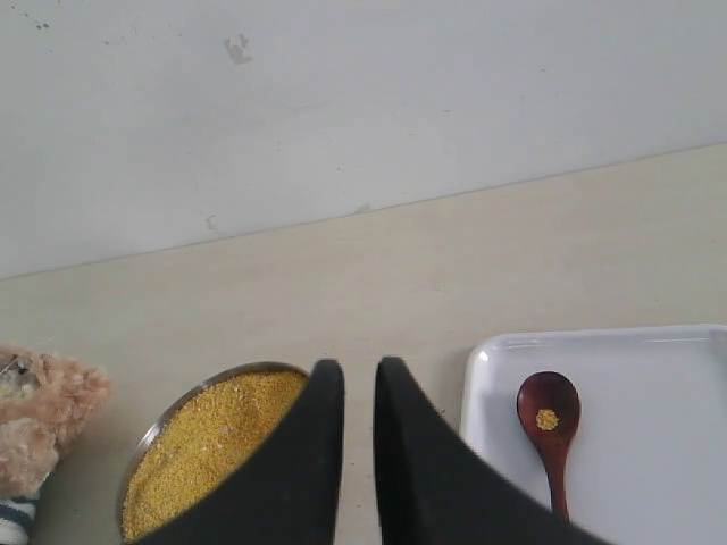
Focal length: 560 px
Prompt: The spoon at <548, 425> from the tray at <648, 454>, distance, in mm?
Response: 60mm

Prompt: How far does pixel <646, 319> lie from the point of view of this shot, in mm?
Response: 437mm

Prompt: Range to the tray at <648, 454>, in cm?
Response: 35.1cm

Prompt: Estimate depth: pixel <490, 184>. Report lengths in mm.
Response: 658mm

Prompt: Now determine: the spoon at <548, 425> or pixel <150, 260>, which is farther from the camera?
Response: Pixel <150, 260>

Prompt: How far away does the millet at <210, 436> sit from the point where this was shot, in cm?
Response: 40.0cm

